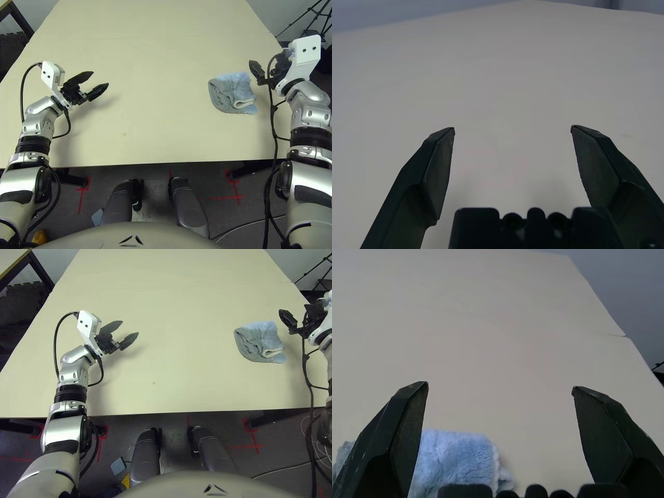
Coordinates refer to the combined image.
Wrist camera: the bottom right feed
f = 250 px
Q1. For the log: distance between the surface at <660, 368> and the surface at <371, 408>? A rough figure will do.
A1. 126 cm

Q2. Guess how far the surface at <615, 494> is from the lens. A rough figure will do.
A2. 6 cm

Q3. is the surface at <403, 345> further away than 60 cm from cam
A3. No

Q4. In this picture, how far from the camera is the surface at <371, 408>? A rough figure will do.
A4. 23 cm

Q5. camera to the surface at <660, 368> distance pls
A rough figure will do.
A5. 116 cm

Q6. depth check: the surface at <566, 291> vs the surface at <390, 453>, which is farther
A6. The surface at <566, 291>

